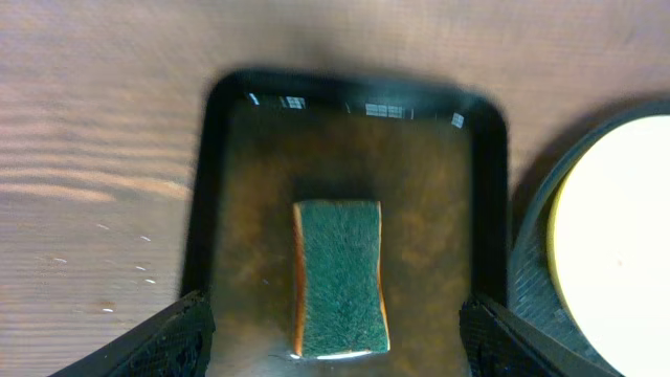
Where in the image do you see a sponge, and how far from the camera (in metres)? Write "unknown" for anything that's not in the picture.

(x=338, y=278), 0.197 m

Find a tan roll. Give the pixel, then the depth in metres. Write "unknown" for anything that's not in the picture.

unknown

